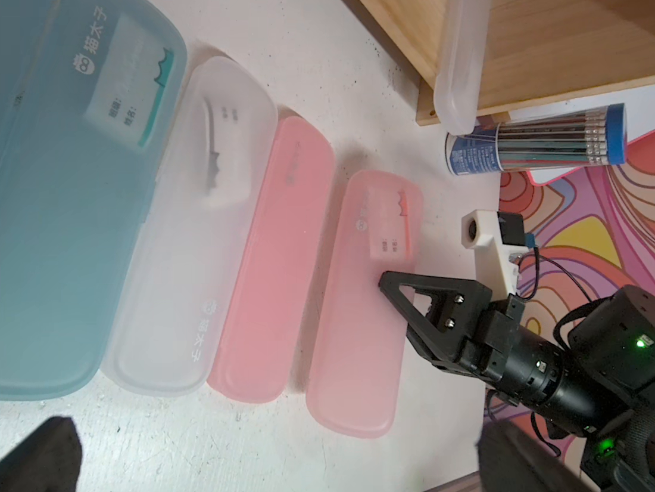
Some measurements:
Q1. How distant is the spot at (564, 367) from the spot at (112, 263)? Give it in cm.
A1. 34.4 cm

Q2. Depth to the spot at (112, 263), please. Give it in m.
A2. 0.216 m

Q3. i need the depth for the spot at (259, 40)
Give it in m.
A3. 0.316 m

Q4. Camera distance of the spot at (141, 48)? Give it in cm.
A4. 22.0 cm

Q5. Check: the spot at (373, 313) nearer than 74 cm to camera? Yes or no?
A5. yes

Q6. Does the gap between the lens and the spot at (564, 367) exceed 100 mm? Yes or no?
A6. yes

